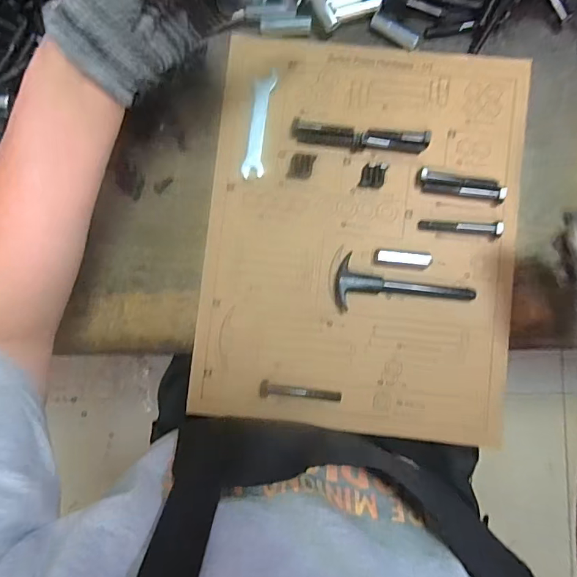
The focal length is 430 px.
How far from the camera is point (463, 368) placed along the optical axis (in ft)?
1.329

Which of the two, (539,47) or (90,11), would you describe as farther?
(539,47)

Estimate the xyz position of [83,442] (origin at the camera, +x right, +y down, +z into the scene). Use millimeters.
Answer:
(-489, 366, 1029)

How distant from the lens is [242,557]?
0.220 meters

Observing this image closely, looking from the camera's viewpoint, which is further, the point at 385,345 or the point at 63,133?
the point at 385,345

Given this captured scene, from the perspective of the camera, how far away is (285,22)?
16.49 inches

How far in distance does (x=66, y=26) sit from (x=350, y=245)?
0.905ft

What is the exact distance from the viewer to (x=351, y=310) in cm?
41.4

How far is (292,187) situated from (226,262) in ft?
0.319

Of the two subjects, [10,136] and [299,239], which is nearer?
[10,136]

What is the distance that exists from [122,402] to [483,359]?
2.933 feet

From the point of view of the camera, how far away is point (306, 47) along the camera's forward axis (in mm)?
421

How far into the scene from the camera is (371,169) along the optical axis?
0.415 meters

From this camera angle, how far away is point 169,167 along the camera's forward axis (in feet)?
1.402

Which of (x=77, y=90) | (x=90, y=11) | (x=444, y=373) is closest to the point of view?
(x=90, y=11)

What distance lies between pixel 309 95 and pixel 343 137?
54 mm

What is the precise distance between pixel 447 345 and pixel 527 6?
321mm

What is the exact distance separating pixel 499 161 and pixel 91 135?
13.92 inches

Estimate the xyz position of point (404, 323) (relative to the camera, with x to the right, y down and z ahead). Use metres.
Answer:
(0.111, 0.034, 0.413)

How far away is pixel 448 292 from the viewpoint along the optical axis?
40.8 centimetres

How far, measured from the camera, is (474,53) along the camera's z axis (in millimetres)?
412

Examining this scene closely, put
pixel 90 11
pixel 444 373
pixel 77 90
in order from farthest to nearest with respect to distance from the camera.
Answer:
1. pixel 444 373
2. pixel 77 90
3. pixel 90 11

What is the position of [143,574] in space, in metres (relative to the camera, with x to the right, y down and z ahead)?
(-0.066, 0.131, 0.198)
